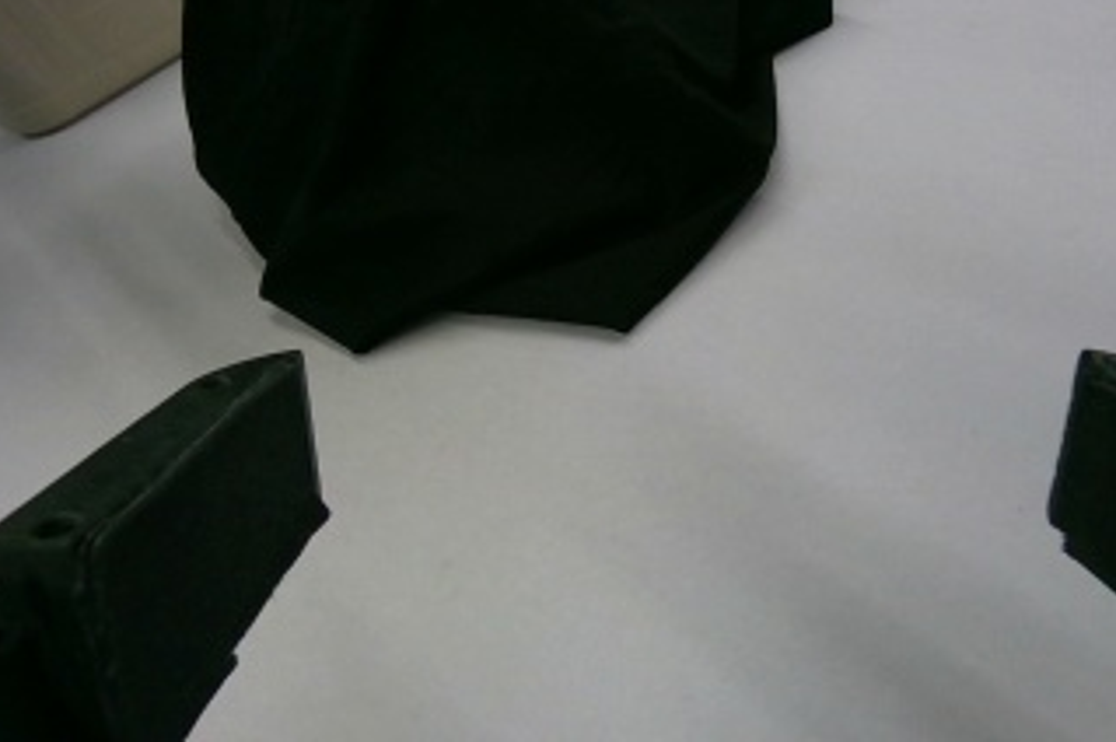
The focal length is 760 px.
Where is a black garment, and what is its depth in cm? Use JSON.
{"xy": [481, 99], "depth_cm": 21.9}
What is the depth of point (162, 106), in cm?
35.8
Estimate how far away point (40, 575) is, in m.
0.06
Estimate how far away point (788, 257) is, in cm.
21.0
